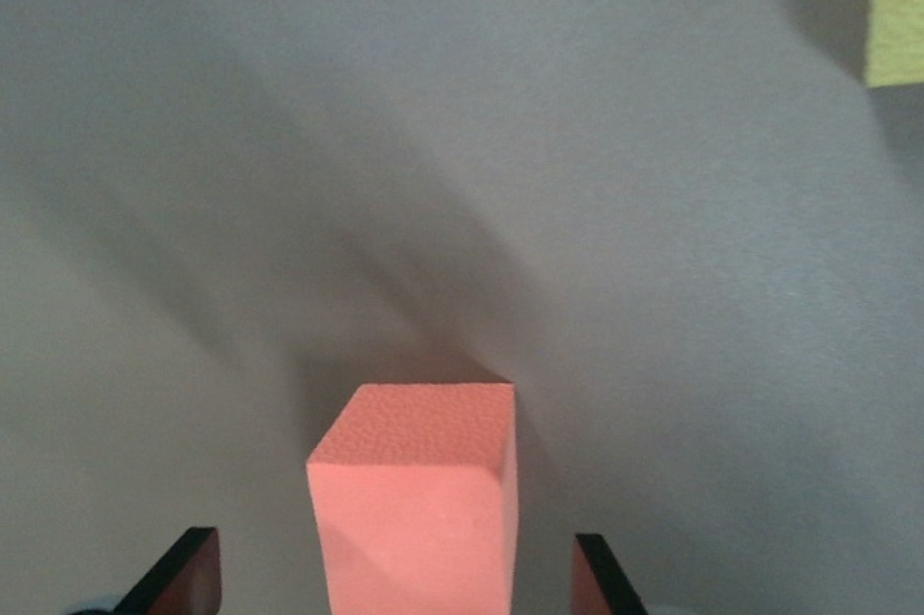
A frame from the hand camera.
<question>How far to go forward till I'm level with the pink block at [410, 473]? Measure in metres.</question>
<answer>around 0.011 metres</answer>
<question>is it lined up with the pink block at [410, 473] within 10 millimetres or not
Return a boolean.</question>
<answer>false</answer>
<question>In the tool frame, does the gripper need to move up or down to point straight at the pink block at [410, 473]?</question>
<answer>up</answer>
